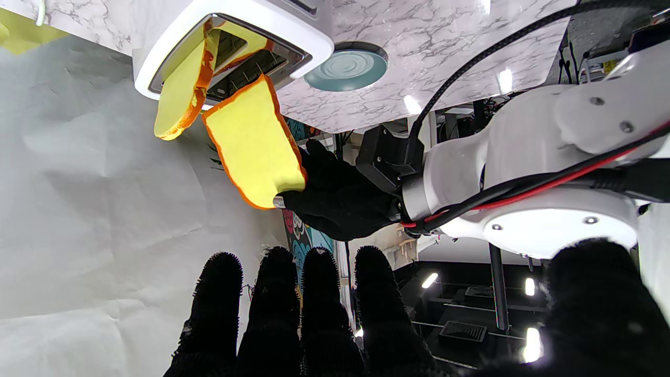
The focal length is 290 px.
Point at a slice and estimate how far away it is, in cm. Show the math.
Location: (259, 153)
Edge pixels: (234, 94), (278, 192)
Apparent span = sqrt((278 - 234)^2 + (192 - 94)^2) = 107 px
Real span: about 11.3 cm
Distance = focal length * real span / apparent span = 290 * 11.3 / 107 = 30.6 cm
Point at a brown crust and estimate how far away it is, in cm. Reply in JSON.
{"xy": [264, 77], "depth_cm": 26.9}
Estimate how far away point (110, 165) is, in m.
0.748
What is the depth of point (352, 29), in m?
0.505
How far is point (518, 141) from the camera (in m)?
0.169
